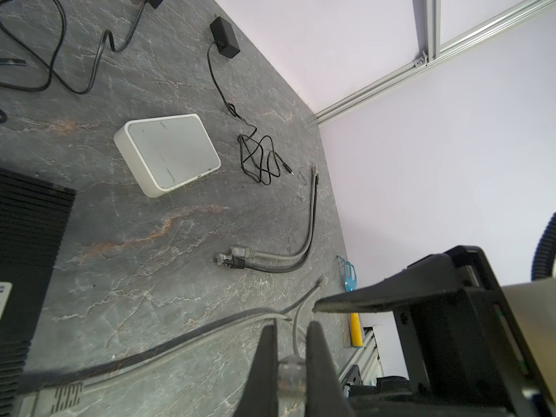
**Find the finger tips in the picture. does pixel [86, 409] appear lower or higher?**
lower

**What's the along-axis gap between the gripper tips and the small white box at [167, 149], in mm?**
approximately 186 millimeters

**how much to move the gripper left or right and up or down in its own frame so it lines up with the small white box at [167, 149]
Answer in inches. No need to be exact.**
left: 5 inches, up: 1 inch

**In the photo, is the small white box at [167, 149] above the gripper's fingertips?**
yes

